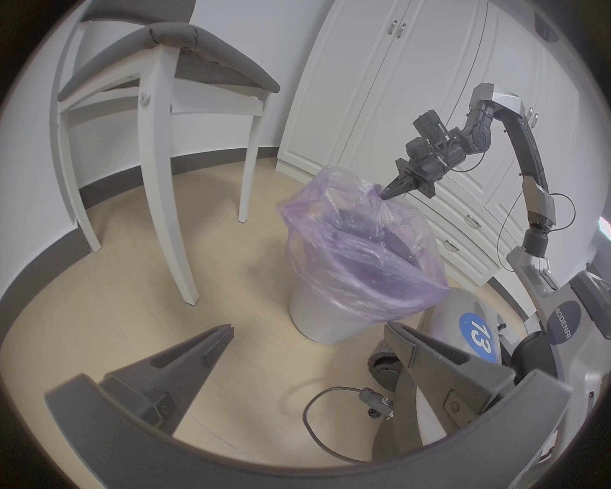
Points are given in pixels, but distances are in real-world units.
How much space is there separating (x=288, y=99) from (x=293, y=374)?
150.8cm

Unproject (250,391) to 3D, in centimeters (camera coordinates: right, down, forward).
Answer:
(-10.1, 27.1, 23.7)

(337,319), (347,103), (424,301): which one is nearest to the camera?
(424,301)

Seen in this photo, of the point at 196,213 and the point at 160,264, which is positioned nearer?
the point at 160,264

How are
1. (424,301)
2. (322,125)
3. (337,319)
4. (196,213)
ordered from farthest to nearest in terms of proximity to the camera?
(322,125) → (196,213) → (337,319) → (424,301)

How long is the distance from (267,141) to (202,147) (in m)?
0.54

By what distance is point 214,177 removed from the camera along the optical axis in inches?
29.04

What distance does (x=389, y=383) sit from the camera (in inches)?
10.66

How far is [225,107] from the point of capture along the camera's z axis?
190 mm

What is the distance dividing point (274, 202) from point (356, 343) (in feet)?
2.10

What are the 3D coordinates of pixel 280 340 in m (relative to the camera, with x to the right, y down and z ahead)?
(-0.055, 0.208, 0.331)

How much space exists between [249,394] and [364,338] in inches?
12.09

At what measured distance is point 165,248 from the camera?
20.2cm

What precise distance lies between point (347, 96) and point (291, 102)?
23.06 inches

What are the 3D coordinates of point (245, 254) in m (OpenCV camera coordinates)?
(-0.175, 0.024, 0.474)

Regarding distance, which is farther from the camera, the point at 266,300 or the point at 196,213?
the point at 196,213

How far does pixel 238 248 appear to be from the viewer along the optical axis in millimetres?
479

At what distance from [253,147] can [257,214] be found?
27.4 centimetres

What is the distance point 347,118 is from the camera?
0.71 m

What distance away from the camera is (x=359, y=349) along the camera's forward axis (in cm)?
36.7

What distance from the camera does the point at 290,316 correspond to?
0.38 meters

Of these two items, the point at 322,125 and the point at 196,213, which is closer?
the point at 196,213

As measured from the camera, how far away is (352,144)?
77.1cm
